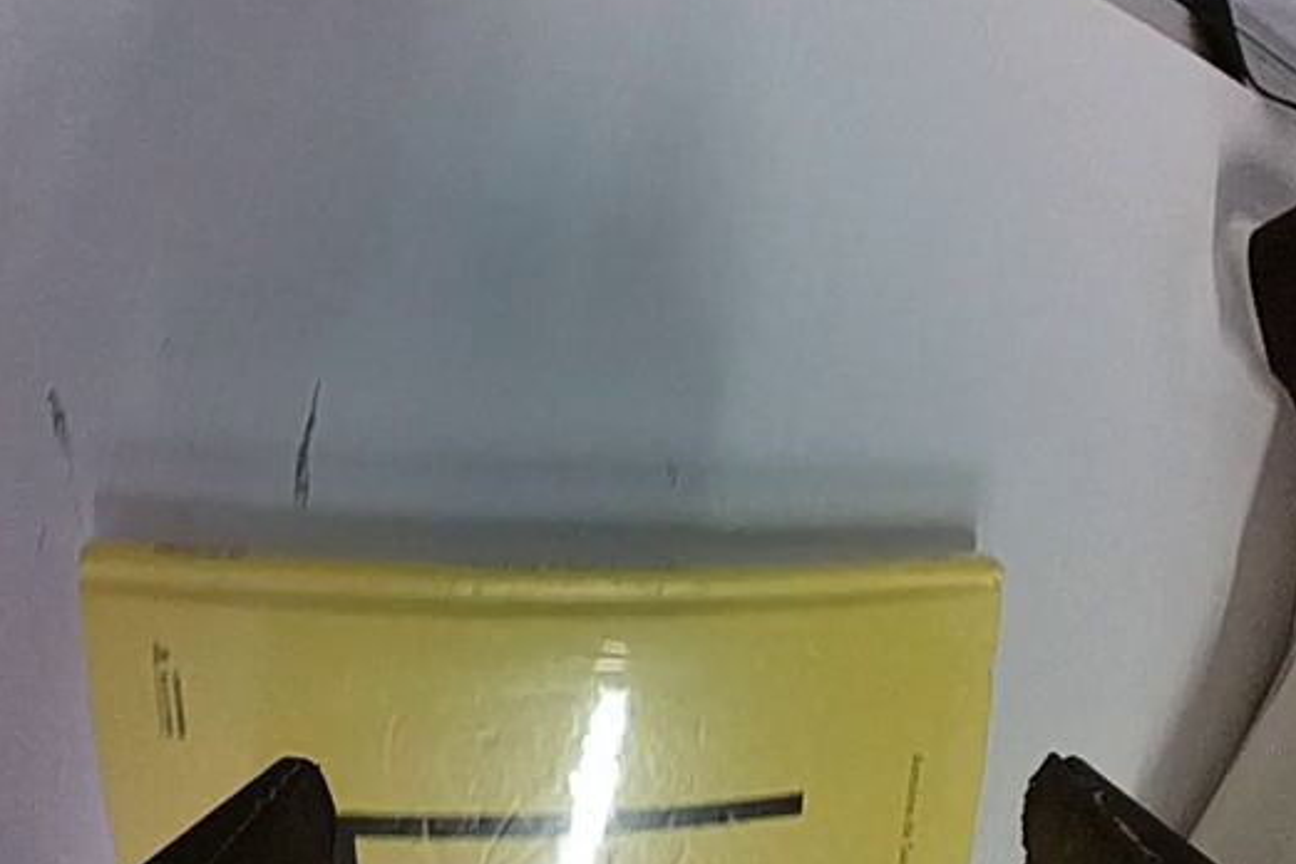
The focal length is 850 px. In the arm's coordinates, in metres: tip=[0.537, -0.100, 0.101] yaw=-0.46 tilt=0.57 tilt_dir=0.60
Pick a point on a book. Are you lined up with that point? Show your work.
Book: pixel (540, 746)
Where the gripper would land: (574, 640)
Error right in the picture ~ -0.009 m
Error up in the picture ~ -0.025 m
Picture right, in the arm's axes = (cos(yaw), sin(yaw)) = (cos(-0.46), sin(-0.46)) = (0.896, -0.444)
Picture up, in the arm's axes = (-sin(yaw), cos(yaw)) = (0.444, 0.896)
Move = error right * picture right + error up * picture up = -0.009 * (0.896, -0.444) + (-0.025) * (0.444, 0.896) = (-0.019, -0.018) m
Target = tip + move = (0.537, -0.100) + (-0.019, -0.018) = (0.518, -0.118) m
Distance to move = sqrt((-0.019)**2 + (-0.018)**2) = 0.026 m
Lined up (within 0.02 m)? 0.026 >= 0.02, so no
